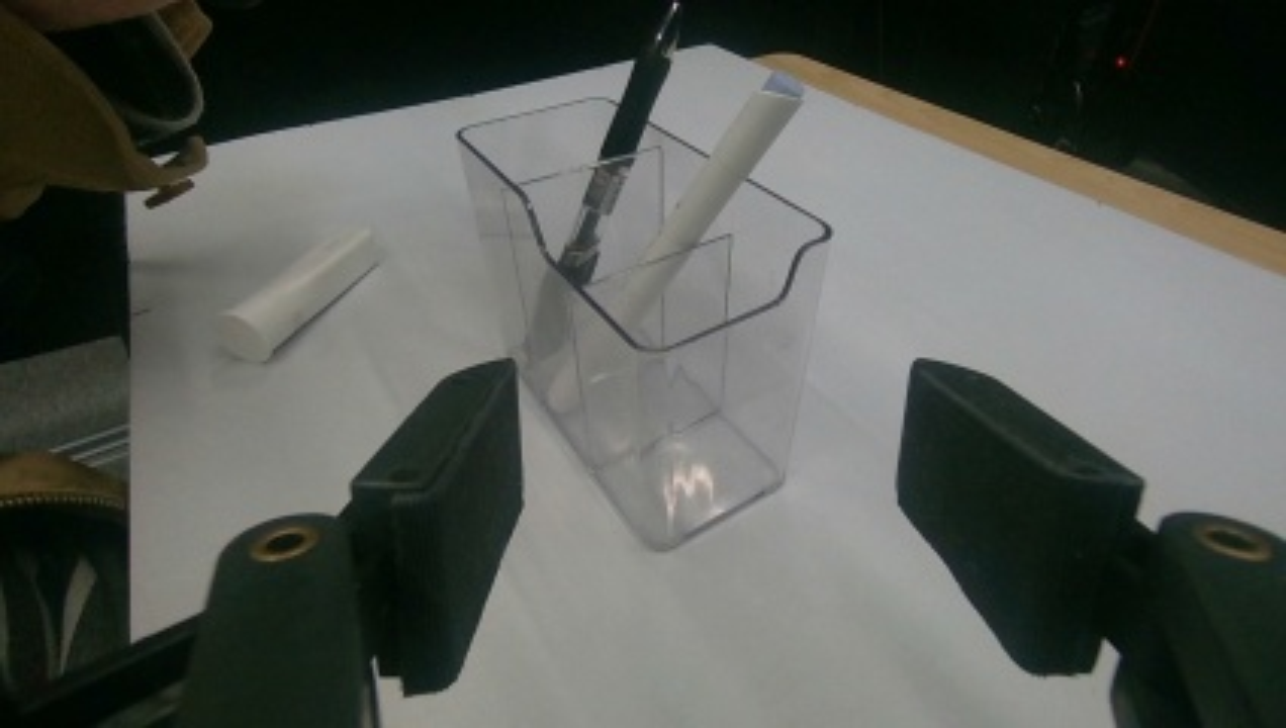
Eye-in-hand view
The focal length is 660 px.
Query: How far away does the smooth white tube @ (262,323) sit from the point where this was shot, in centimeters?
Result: 28.5 cm
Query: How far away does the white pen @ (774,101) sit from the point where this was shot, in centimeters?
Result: 17.6 cm
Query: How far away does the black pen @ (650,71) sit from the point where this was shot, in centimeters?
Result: 21.8 cm
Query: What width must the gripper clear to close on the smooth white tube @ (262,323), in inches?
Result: 0.9 in
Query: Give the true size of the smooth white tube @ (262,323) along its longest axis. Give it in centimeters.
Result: 8.9 cm
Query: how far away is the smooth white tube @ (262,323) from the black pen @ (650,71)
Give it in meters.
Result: 0.197 m
